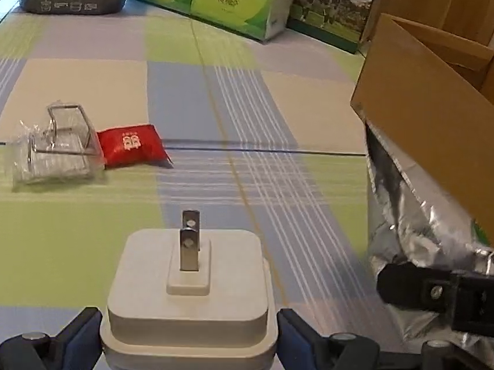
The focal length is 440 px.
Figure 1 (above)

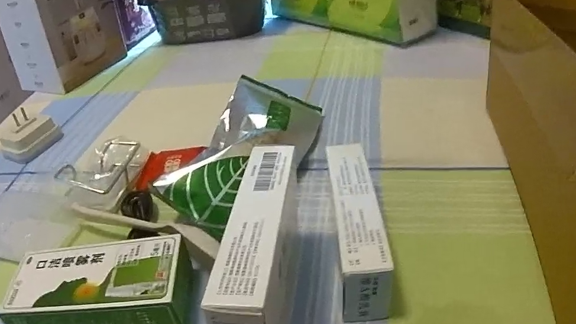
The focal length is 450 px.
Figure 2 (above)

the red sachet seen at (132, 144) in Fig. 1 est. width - 0.035m
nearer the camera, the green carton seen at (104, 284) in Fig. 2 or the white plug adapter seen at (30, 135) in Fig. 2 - the green carton
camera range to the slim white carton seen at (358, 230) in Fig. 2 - 0.238m
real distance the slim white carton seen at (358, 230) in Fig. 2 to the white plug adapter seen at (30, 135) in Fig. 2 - 0.380m
